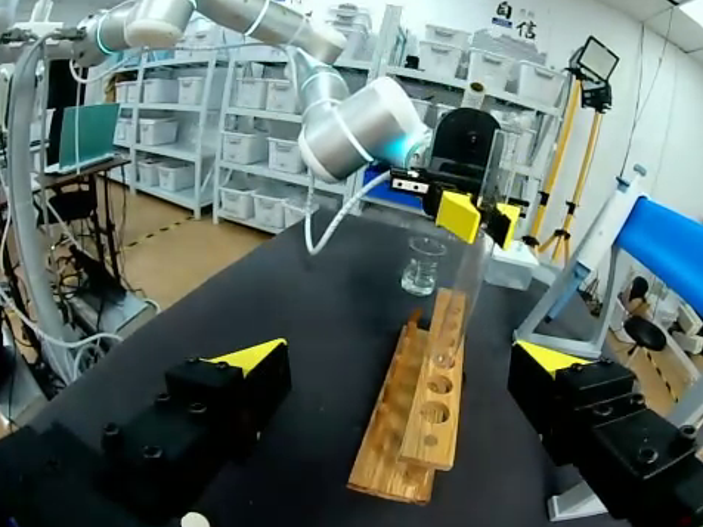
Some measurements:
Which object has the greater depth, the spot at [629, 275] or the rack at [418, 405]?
The spot at [629, 275]
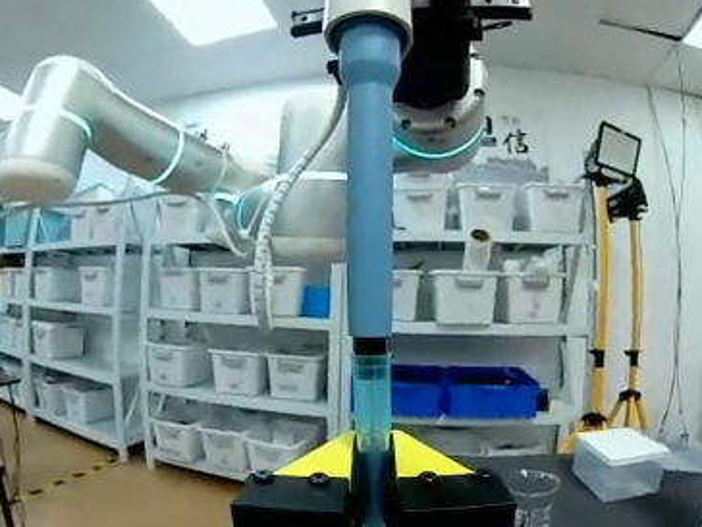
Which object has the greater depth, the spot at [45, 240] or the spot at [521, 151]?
The spot at [45, 240]
